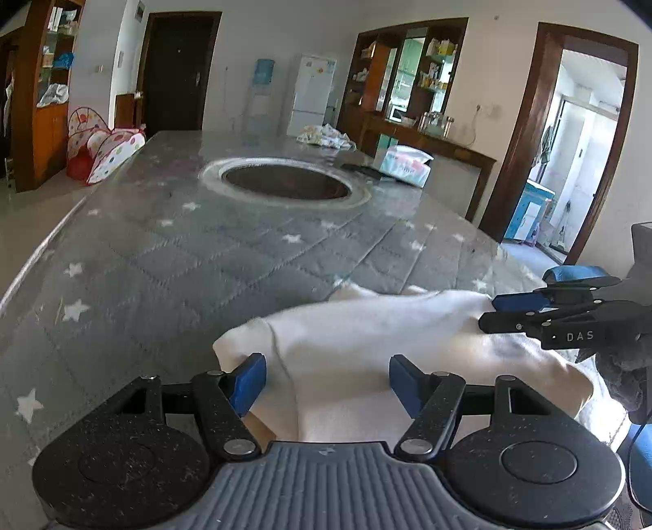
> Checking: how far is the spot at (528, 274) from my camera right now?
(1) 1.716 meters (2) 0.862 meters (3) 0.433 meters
(3) 0.433 meters
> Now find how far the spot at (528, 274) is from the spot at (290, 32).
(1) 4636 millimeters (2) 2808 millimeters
(1) 4636 millimeters
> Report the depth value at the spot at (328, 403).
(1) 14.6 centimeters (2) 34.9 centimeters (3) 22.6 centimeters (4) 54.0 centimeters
(1) 14.6 centimeters
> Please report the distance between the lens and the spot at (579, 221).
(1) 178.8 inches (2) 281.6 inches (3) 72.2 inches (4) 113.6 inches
(4) 113.6 inches
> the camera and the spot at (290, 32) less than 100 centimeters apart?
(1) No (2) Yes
(1) No
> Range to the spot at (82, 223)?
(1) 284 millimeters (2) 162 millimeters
(1) 284 millimeters
